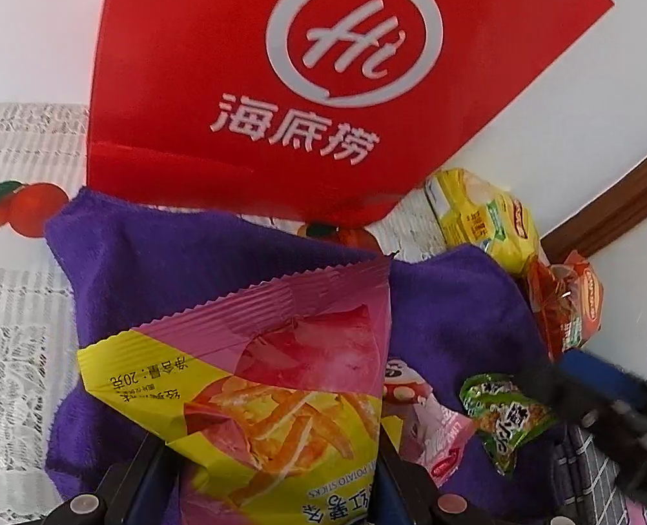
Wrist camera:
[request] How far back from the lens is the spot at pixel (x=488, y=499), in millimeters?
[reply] 244
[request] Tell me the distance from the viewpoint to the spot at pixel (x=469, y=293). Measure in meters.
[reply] 0.319
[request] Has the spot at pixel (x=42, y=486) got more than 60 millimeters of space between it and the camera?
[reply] yes
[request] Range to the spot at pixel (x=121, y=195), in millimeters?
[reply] 229
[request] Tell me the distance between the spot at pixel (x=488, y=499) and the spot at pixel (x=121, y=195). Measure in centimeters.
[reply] 34.0
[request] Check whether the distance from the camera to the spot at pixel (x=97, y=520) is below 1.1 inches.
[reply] no
